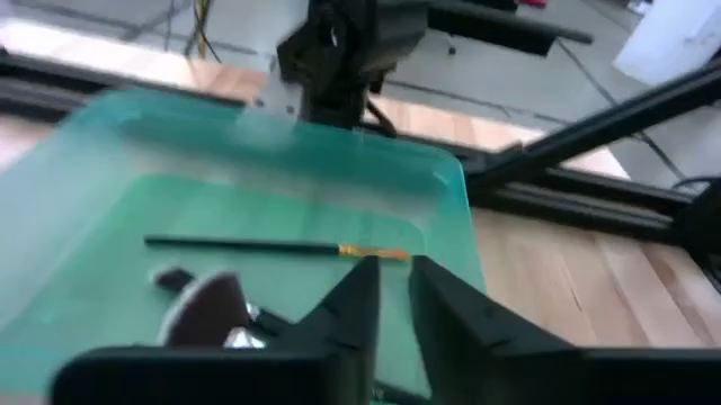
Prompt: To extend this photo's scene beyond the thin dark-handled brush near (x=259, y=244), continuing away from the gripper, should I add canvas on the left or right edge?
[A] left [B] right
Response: A

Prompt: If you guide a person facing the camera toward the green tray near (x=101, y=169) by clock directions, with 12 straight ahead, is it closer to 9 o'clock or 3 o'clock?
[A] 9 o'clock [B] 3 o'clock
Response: B

